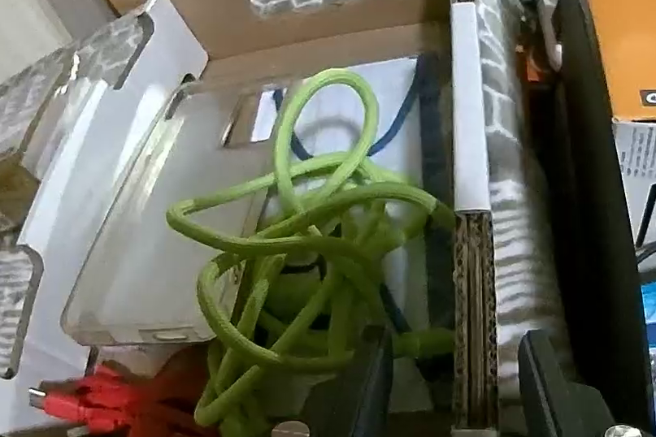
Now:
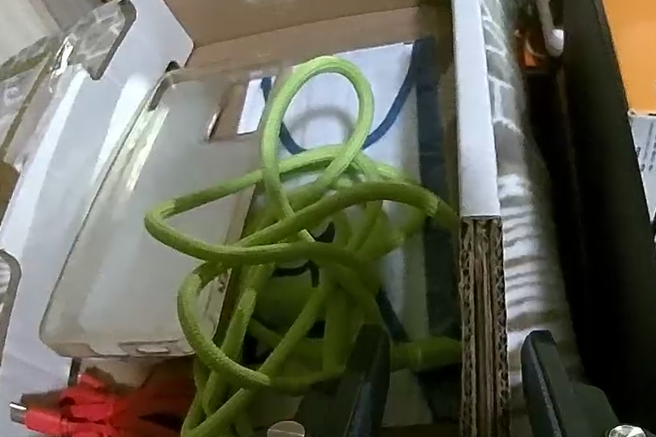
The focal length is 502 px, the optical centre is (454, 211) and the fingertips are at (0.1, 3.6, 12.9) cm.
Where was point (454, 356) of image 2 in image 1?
[450, 344]
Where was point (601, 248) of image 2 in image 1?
[592, 249]
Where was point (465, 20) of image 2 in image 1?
[462, 36]
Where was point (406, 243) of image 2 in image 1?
[408, 242]
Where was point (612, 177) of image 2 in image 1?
[600, 181]
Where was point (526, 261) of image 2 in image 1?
[520, 259]
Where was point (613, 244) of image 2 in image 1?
[602, 245]
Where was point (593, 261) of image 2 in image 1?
[585, 263]
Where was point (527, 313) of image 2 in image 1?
[521, 307]
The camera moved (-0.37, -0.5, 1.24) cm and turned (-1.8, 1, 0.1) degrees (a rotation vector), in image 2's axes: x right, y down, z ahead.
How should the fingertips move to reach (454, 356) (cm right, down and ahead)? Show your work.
Match in image 1: (450, 344)
Lens distortion: small
Corrected for the turn = (450, 344) rotated by (1.8, -1, -0.1) degrees = (442, 327)
Shift in y = 327 - 356 = -29 px
Pixels from centre = 327 - 211 = 116 px
Depth = (focal length * move down - pixels from centre * move ahead) / shift = (502 * (-0.5) - 116 * 1.24) / (-29) = (-251 - 143.84) / (-29) = -394.84 / (-29) = 13.6 cm
Right of the camera = (x - centre x) * depth / focal length = (454 - 454) * 13.6 / 502 = 0.0 cm
Down from the camera = (y - centre y) * depth / focal length = (356 - 211) * 13.6 / 502 = 3.9 cm
Offset = (right, down, depth) - fingertips = (0.0, 3.9, 13.6) - (0.1, 3.6, 12.9) = (-0.1, 0.3, 0.7) cm
Would the fingertips close on that exact spot? maybe
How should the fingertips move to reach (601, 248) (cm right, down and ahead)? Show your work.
Match in image 1: (592, 249)
Lens distortion: small
Corrected for the turn = (592, 249) rotated by (1.8, -1, -0.1) degrees = (582, 233)
Shift in x = 582 - 601 = -19 px
Pixels from centre = 582 - 454 = 128 px
Depth = (focal length * move right - pixels from centre * move ahead) / shift = (502 * (-0.37) - 128 * 1.24) / (-19) = (-185.74 - 158.72) / (-19) = -344.46 / (-19) = 18.1 cm
Right of the camera ≈ 5.5 cm
Down from the camera ≈ 1.4 cm
Offset = (right, down, depth) - fingertips = (5.5, 1.4, 18.1) - (0.1, 3.6, 12.9) = (5.4, -2.2, 5.2) cm
Would the fingertips close on that exact spot? no
